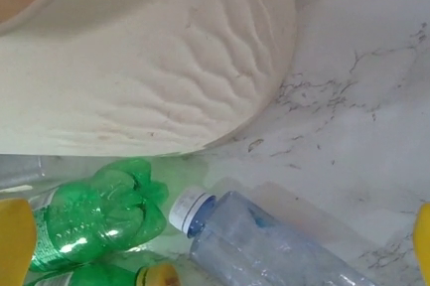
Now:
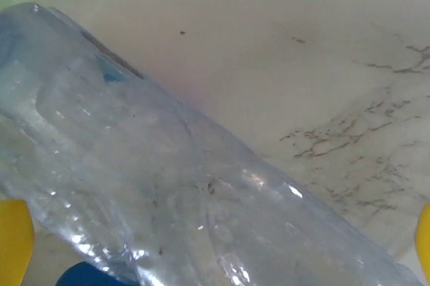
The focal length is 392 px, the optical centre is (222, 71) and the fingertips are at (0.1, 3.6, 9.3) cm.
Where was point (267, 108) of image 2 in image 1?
[349, 239]
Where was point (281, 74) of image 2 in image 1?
[354, 219]
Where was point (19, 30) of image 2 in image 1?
[226, 204]
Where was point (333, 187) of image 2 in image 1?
out of view
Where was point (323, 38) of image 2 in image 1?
[374, 198]
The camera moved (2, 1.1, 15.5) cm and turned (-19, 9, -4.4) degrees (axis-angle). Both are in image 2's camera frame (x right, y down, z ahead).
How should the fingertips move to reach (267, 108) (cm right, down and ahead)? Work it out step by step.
Same point in image 1: (349, 239)
Lens distortion: small
With the camera's turn undone = (349, 239) rotated by (19, -9, 4.4) degrees = (269, 102)
Parallax in y = 102 - 108 = -6 px, too small to triangulate
Estimated depth ≈ 14.8 cm
Right of the camera = (x - centre x) × depth / focal length = (267 - 222) × 14.8 / 392 = 1.7 cm
Down from the camera = (y - centre y) × depth / focal length = (108 - 71) × 14.8 / 392 = 1.4 cm
From the fingertips = (right, down, depth) - fingertips = (1.7, 1.4, 14.8) - (0.1, 3.6, 9.3) = (1.6, -2.2, 5.5) cm
Between the fingers? no
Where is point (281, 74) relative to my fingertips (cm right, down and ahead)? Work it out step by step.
Same point in image 1: (354, 219)
Lens distortion: small, but the point shifts too little to triangulate reliably
Estimated depth ≈ 14.7 cm
Right of the camera = (x - centre x) × depth / focal length = (281 - 222) × 14.7 / 392 = 2.2 cm
Down from the camera = (y - centre y) × depth / focal length = (74 - 71) × 14.7 / 392 = 0.1 cm
From the fingertips = (right, down, depth) - fingertips = (2.2, 0.1, 14.7) - (0.1, 3.6, 9.3) = (2.1, -3.5, 5.4) cm
Between the fingers? no
